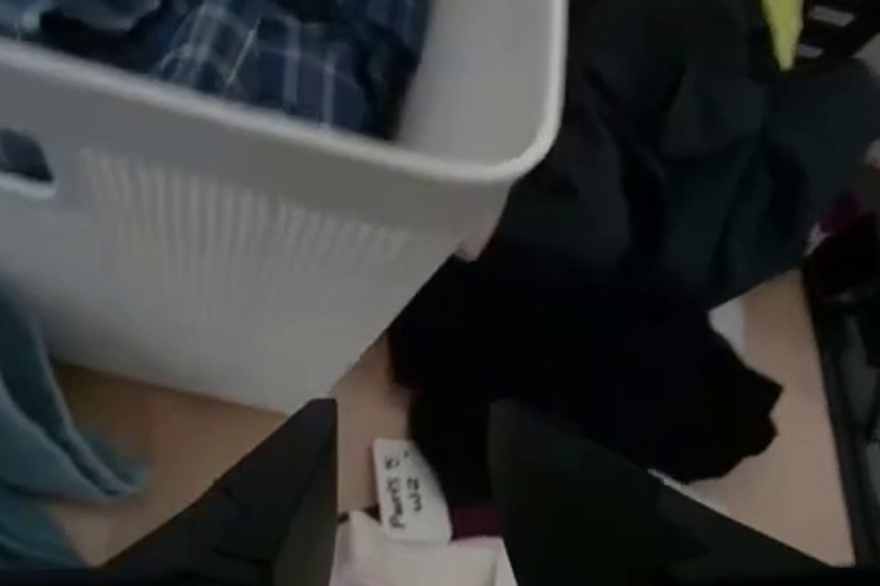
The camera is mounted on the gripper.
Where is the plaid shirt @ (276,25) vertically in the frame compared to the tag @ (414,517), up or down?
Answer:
Up
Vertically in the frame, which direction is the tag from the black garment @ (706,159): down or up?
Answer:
Down
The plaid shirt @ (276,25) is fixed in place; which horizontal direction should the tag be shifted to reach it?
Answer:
Left
